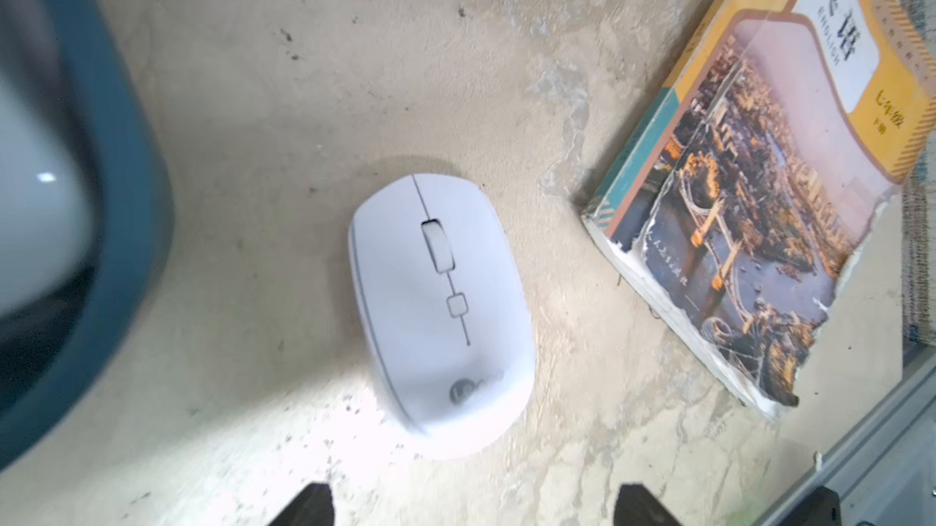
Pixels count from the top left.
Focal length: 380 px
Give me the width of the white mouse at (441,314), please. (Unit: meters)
0.056 m

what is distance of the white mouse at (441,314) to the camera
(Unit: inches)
4.9 in

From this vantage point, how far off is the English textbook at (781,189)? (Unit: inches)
8.4 in

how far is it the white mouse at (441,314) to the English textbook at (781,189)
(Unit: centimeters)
20.9 cm

